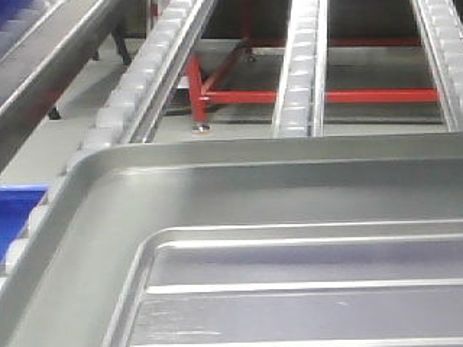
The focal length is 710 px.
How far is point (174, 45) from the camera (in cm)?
73.3
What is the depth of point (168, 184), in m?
0.483
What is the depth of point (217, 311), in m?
0.367
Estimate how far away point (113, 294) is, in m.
0.387
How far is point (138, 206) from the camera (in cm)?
46.0
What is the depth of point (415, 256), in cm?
40.2
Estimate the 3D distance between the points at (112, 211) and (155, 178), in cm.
4.5
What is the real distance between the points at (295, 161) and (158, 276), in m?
0.150
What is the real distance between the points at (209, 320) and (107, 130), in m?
0.262
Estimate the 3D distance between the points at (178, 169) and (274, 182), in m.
0.070
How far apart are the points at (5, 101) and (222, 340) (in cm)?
31.2
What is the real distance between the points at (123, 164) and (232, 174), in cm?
7.7
